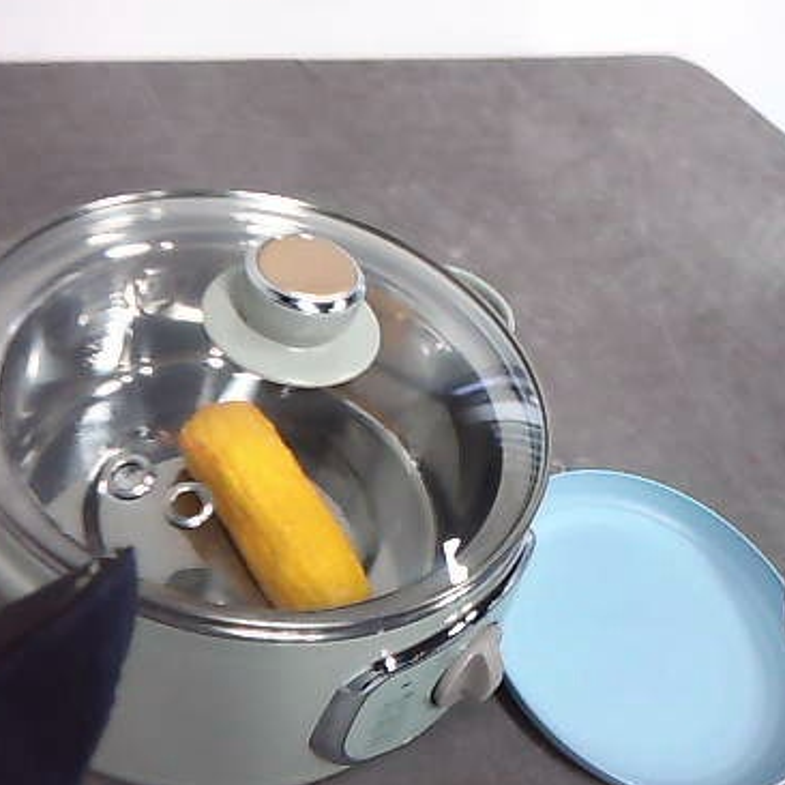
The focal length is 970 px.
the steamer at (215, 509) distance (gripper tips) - 327 mm
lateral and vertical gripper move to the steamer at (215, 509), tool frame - 114 mm left and 136 mm down
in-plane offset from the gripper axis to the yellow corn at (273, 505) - 83 mm left and 124 mm down
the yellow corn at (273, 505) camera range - 415 mm
